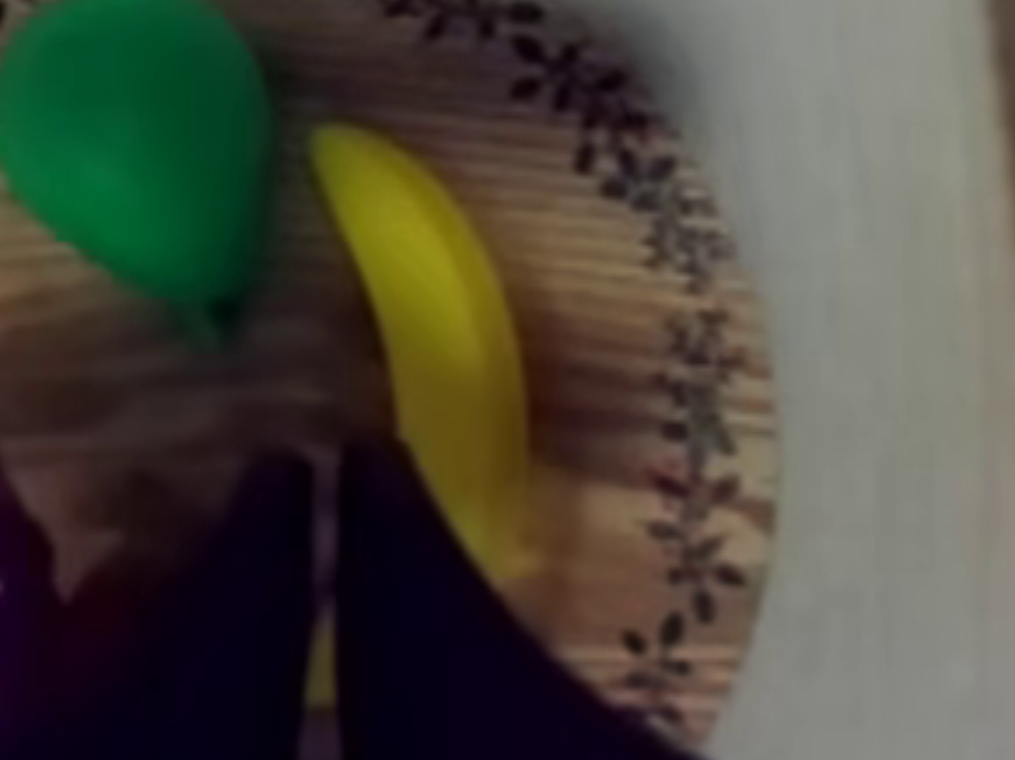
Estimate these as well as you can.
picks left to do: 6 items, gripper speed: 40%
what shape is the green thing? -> it's rounded and narrows to a small tip at one end.
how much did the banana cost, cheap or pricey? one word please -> unknown
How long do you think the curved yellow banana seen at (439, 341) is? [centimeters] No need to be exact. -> 10 cm.
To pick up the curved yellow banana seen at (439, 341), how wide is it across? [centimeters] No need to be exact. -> 3 cm.
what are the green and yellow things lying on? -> a wood-patterned surface with a leafy border
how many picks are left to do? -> there are 6 items left to pick.
